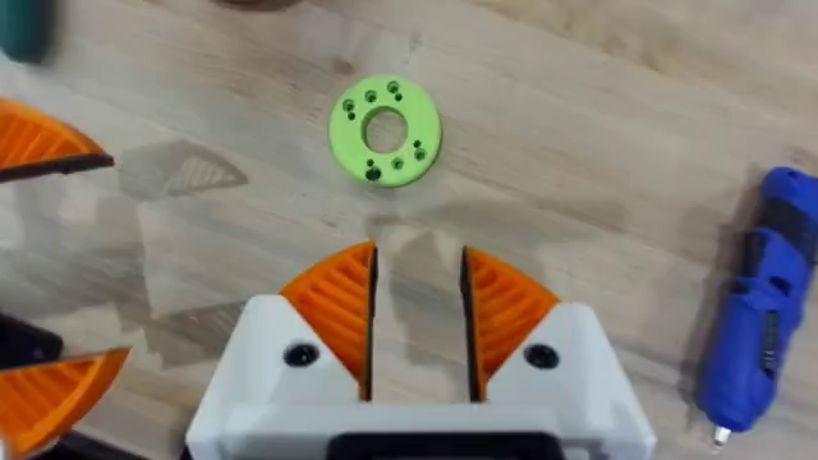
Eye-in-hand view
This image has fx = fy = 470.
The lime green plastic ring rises 2.4 cm from the tabletop.
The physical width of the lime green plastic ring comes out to 9.0 cm.
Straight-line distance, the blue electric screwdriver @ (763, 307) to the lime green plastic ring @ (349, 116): 35.3 cm.
